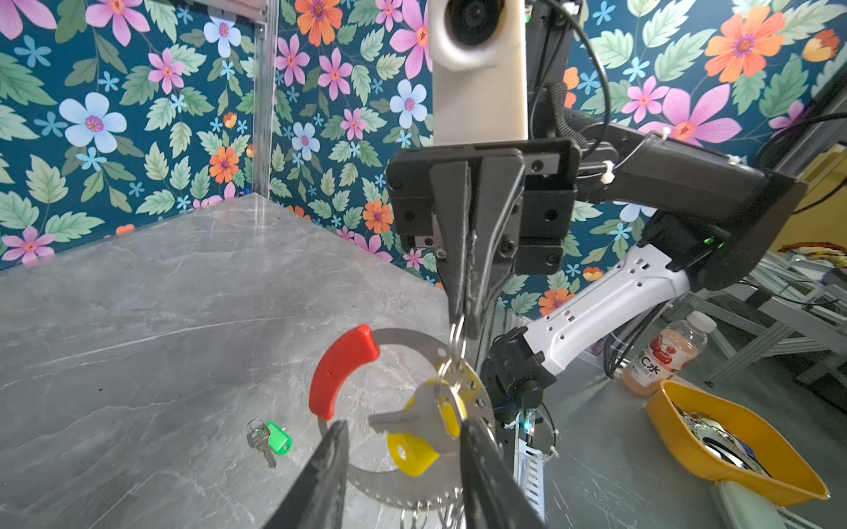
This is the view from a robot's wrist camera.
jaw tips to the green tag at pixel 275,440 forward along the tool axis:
18.4 cm.
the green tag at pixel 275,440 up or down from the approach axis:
Down.
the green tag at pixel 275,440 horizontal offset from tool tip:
16.3 cm to the left.
